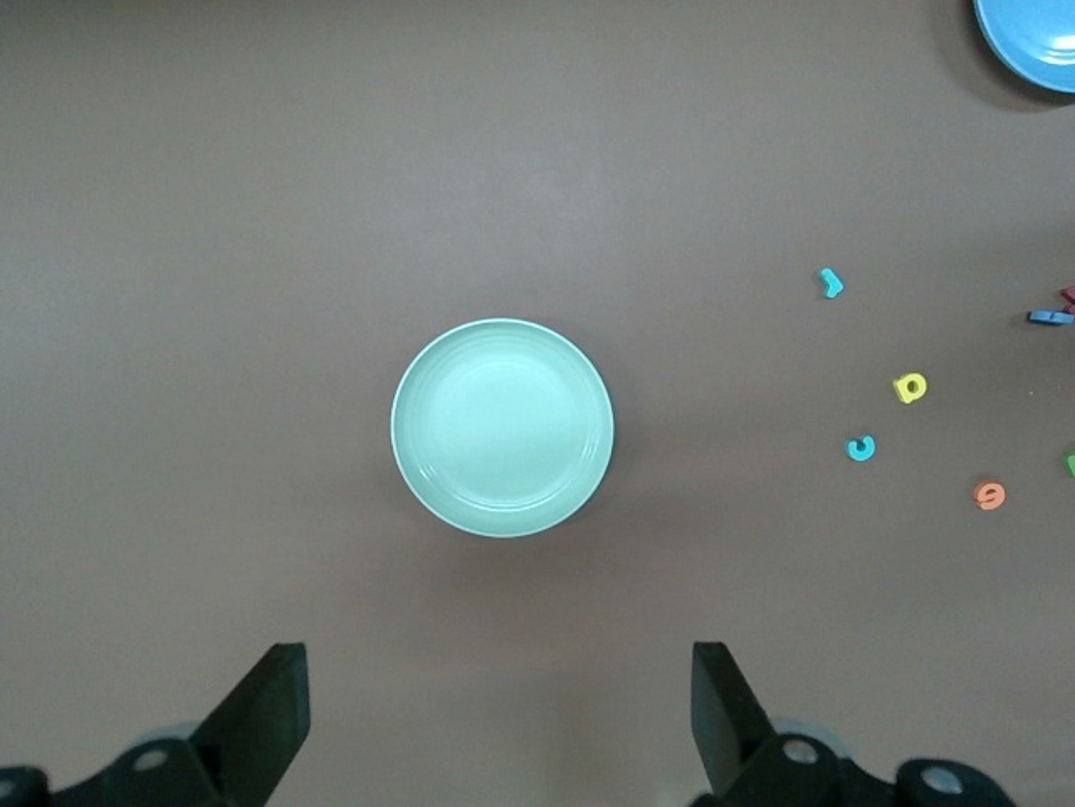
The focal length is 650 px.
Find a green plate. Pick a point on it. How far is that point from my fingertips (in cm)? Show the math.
Where the fingertips would meet: at (501, 657), depth: about 16.4 cm
Green plate: at (501, 411), depth: about 59.5 cm
Forward = object depth - fingertip depth = 59.5 - 16.4 = 43.1 cm
Right of the fingertips: about -2.7 cm
Down from the fingertips: about -6.2 cm
Straight-line distance = sqrt(forward^2 + right^2 + down^2) = sqrt(43.1^2 + (-2.7)^2 + (-6.2)^2) = 43.6 cm
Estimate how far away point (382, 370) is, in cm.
59.4
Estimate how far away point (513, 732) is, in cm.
65.2
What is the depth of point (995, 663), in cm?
64.2
